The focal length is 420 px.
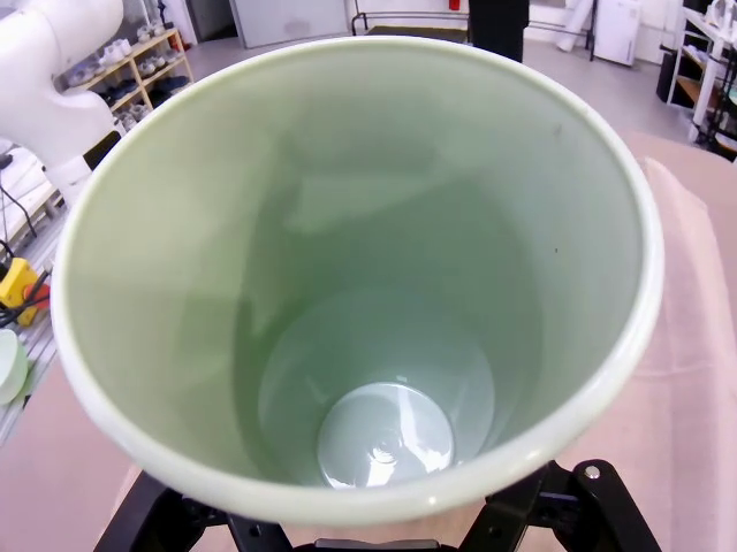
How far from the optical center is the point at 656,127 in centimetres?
193.2

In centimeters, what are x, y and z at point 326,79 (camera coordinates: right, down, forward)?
(-1.3, -5.5, 10.1)

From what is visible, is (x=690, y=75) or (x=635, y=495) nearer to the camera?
(x=635, y=495)

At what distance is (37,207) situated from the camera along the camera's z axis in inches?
24.23

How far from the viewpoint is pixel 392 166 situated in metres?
0.118

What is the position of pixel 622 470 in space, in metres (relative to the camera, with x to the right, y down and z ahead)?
(0.123, 0.092, 0.168)

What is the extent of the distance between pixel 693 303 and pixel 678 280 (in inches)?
0.81

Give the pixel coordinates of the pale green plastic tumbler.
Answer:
(369, 289)

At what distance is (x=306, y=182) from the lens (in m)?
0.119

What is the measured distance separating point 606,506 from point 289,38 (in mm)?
4077

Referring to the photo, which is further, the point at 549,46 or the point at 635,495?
the point at 549,46

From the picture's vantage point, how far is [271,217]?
0.120 m

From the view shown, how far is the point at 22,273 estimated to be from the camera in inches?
18.30

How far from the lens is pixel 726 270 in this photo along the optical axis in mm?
238

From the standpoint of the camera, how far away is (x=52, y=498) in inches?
7.32

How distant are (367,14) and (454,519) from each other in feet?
12.206

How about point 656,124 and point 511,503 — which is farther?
point 656,124

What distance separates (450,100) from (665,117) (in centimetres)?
279.0
